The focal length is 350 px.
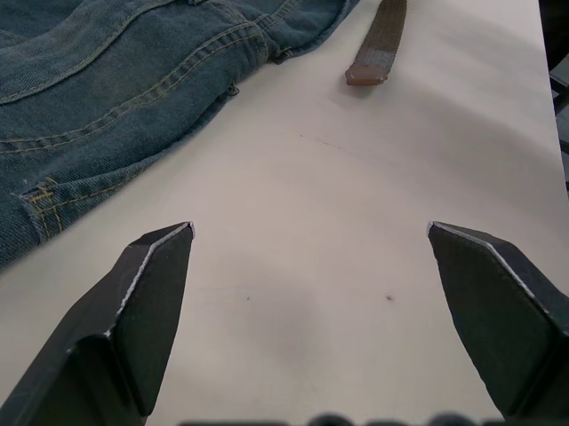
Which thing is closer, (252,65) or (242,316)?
(242,316)

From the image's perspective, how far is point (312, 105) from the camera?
25.8 centimetres

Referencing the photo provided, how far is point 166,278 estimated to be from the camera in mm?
79

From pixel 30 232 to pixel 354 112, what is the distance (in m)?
0.214

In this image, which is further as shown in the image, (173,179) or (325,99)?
(325,99)

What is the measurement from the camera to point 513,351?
0.066 m

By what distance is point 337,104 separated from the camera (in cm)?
26.4

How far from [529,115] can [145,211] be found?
0.332m

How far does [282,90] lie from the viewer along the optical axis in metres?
0.261

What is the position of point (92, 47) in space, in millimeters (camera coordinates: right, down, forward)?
(-126, -109, 229)

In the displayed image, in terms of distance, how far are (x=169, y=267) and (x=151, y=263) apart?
10 millimetres

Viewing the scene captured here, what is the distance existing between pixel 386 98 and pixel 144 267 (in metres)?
0.259

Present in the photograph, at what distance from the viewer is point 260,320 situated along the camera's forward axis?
0.491 ft

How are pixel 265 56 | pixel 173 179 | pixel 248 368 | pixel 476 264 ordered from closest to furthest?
1. pixel 476 264
2. pixel 248 368
3. pixel 173 179
4. pixel 265 56

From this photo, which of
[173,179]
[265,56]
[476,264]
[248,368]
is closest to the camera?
[476,264]

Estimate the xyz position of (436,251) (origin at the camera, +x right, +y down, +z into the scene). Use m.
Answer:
(0.043, 0.011, 0.097)

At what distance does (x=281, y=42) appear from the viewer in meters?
0.276

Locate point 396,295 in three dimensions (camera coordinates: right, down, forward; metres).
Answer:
(0.053, 0.039, 0.163)

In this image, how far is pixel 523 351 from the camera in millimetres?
64

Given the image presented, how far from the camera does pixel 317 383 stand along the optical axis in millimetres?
141

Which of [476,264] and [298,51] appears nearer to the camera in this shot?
[476,264]

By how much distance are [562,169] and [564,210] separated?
0.160ft

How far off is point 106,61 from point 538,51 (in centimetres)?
45.8
